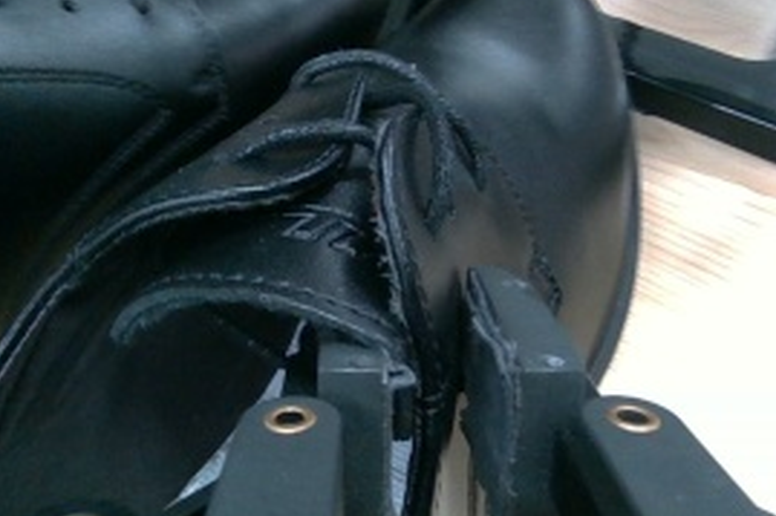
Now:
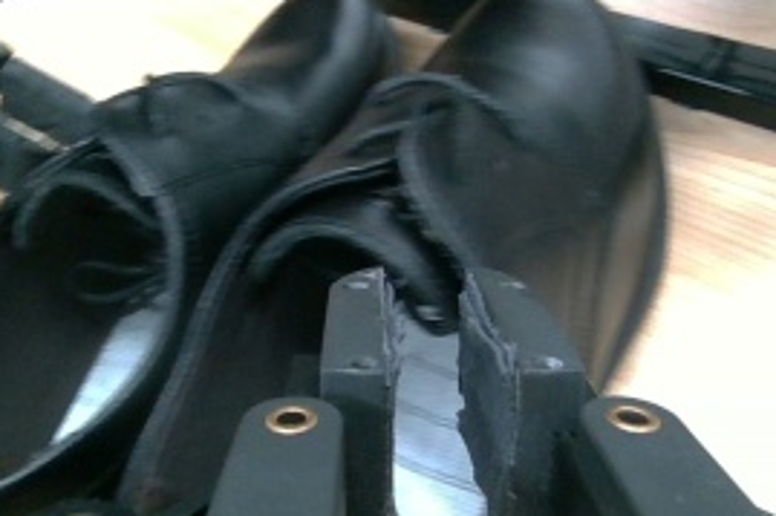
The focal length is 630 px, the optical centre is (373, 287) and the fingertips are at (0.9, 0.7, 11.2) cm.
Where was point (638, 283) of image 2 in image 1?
[613, 316]
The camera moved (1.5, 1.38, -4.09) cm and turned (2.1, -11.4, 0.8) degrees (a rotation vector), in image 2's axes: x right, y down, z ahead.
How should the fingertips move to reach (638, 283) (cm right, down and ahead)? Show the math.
Match in image 1: (613, 316)
Lens distortion: small
With the camera's turn undone = (613, 316) rotated by (-2.1, 11.4, -0.8) degrees = (772, 339)
Parallax in x = 772 - 638 = 134 px
Pixels from centre = 772 - 373 = 399 px
Depth = (focal length * move right - pixels from centre * move ahead) / parallax = (630 * 1.5 - 399 * (-4.09)) / 134 = (945 - (-1631.91)) / 134 = 2576.91 / 134 = 19.2 cm
Right of the camera = (x - centre x) * depth / focal length = (638 - 373) * 19.2 / 630 = 8.1 cm
Down from the camera = (y - centre y) * depth / focal length = (283 - 287) * 19.2 / 630 = -0.1 cm
From the fingertips = (right, down, depth) - fingertips = (8.1, -0.1, 19.2) - (0.9, 0.7, 11.2) = (7.2, -0.8, 8.0) cm
Is that point where the fingertips would close? no
